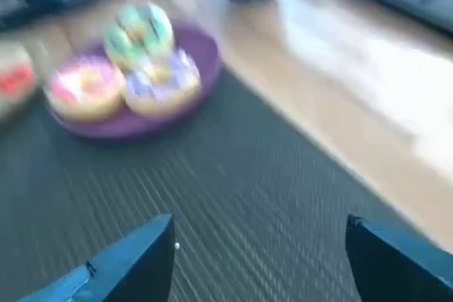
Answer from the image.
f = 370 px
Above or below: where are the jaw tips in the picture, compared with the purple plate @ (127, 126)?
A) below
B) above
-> A
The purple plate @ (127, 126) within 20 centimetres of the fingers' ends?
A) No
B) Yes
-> A
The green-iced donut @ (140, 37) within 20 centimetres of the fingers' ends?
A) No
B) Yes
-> A
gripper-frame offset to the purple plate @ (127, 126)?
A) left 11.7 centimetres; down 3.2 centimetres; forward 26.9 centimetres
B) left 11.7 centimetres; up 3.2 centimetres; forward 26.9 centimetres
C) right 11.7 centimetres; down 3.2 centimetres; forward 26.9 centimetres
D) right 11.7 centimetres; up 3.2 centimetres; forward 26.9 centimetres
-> A
